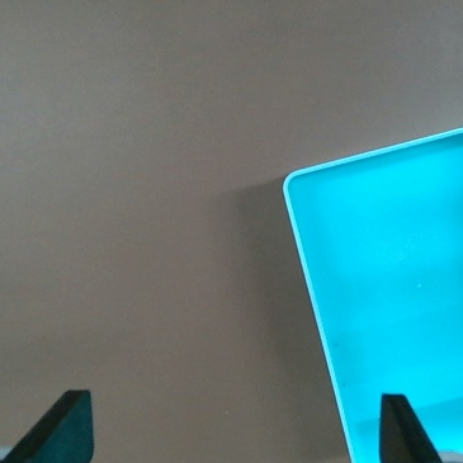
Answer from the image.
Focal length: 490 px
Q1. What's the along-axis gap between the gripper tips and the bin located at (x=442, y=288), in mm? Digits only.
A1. 369

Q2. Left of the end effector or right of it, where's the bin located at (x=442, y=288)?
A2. right

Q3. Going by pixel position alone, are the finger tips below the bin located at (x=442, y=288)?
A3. yes

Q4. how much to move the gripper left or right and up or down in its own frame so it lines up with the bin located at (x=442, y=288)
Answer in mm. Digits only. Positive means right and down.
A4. 200, 52

